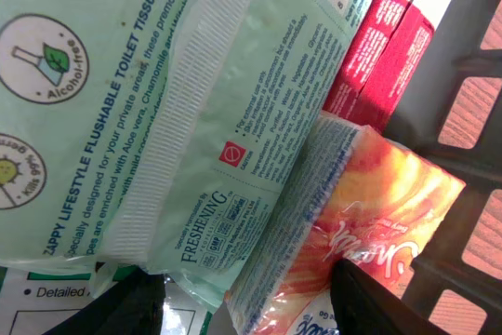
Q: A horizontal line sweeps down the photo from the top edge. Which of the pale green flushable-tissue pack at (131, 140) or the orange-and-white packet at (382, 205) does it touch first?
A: the pale green flushable-tissue pack
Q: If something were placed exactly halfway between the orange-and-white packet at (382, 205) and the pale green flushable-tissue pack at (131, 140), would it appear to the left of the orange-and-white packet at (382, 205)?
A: yes
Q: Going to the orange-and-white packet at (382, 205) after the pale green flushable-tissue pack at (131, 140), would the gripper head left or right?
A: right
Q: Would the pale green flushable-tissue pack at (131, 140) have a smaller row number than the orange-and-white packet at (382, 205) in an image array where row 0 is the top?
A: yes
